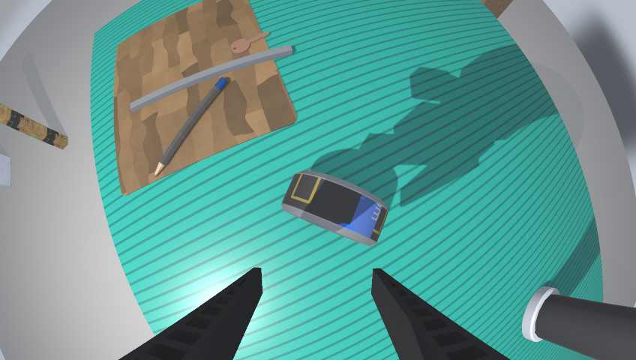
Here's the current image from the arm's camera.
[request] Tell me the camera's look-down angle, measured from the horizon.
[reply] 79°
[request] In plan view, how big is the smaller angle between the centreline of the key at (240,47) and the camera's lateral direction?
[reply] 32°
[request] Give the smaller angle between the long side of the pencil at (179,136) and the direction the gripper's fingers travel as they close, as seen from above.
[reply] 58°
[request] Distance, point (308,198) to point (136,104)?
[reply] 10 inches
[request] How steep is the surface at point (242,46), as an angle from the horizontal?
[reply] 1°
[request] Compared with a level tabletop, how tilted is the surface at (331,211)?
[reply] 7°
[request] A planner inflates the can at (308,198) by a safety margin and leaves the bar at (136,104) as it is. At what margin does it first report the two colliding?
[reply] 6 inches
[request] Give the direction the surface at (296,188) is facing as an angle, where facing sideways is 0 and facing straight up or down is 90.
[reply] 35°
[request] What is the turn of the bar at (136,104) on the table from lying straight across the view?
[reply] 18°
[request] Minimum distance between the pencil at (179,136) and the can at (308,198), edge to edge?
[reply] 5 inches
